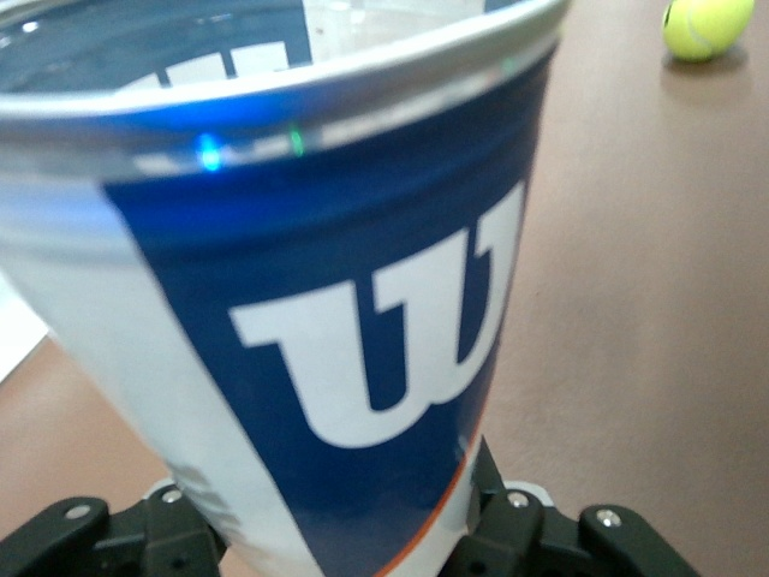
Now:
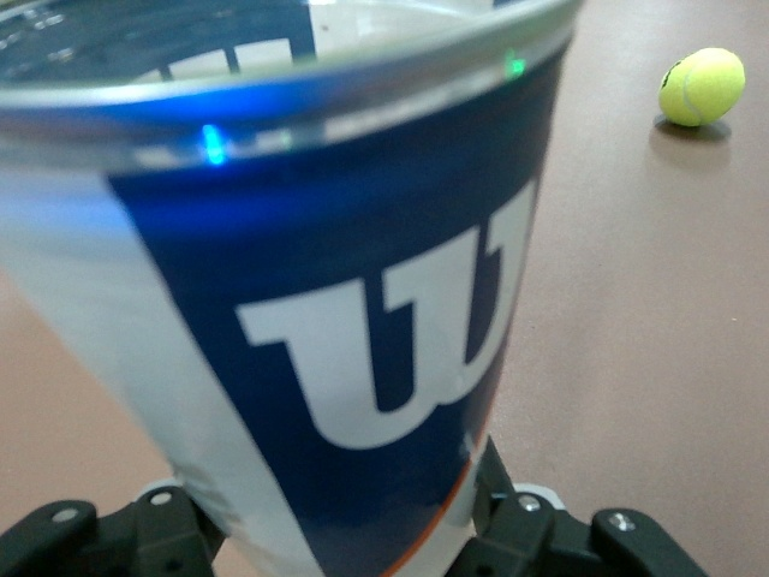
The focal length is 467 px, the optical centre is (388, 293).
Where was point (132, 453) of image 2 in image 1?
hidden
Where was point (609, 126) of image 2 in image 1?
[615, 78]
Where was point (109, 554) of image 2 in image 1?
on the gripper
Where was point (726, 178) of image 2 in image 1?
[750, 108]
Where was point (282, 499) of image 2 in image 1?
moved
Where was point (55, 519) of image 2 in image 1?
on the gripper
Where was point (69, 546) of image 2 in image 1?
on the gripper
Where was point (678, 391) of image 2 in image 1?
[735, 346]
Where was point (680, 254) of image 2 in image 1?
[713, 201]
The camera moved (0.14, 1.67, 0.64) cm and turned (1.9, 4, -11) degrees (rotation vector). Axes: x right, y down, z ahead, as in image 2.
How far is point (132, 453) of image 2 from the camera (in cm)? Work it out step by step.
In image 1: hidden, so can't triangulate
Depth by eye ≈ 23.7 cm
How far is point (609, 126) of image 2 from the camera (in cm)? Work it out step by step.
In image 1: (615, 78)
Lens distortion: small
With the camera's turn undone = (615, 78) rotated by (-1.9, -4, 11) degrees = (607, 145)
Disparity in y = 145 - 126 = 19 px
Pixels from centre = 145 - 293 = -148 px
Depth = (focal length × move down - pixels from centre × move ahead) / disparity = (467 × 1.67 - (-148) × 0.64) / 19 = (779.89 - (-94.72)) / 19 = 874.61 / 19 = 46.0 cm
